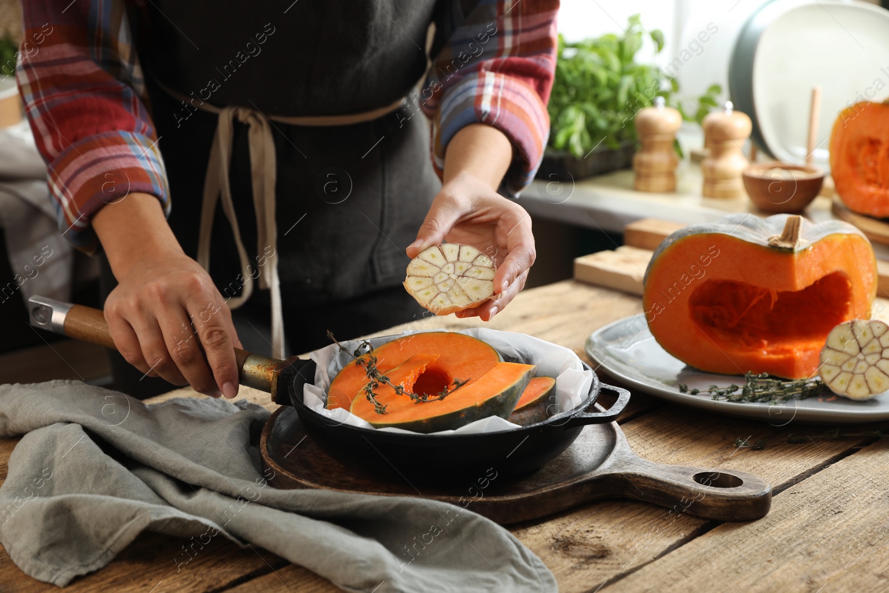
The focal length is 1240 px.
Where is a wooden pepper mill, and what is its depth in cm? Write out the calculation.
Pixel: (724, 152)
Opposite edges: (721, 197), (729, 101)
Apparent size = sqrt((729 - 721)**2 + (197 - 101)**2) = 96 px
True size ~ 13.3 cm
Distance = focal length * true size / apparent size = 1240 * 13.3 / 96 = 171.8 cm
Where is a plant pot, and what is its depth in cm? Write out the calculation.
Pixel: (587, 163)
Opposite edges: (537, 170), (635, 152)
Apparent size = sqrt((635 - 537)**2 + (170 - 152)**2) = 100 px
True size ~ 15.5 cm
Distance = focal length * true size / apparent size = 1240 * 15.5 / 100 = 192.2 cm
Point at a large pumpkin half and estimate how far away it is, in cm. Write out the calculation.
Pixel: (757, 293)
Opposite edges: (644, 308), (875, 273)
Apparent size = sqrt((875 - 644)**2 + (308 - 273)**2) = 234 px
True size ~ 20.0 cm
Distance = focal length * true size / apparent size = 1240 * 20.0 / 234 = 106.0 cm
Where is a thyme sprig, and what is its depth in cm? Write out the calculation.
Pixel: (762, 390)
Opposite edges: (680, 392), (829, 390)
Apparent size = sqrt((829 - 680)**2 + (392 - 390)**2) = 149 px
True size ~ 12.0 cm
Distance = focal length * true size / apparent size = 1240 * 12.0 / 149 = 99.9 cm
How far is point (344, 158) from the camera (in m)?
1.237
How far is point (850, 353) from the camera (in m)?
0.978
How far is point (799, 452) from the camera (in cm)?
94.3
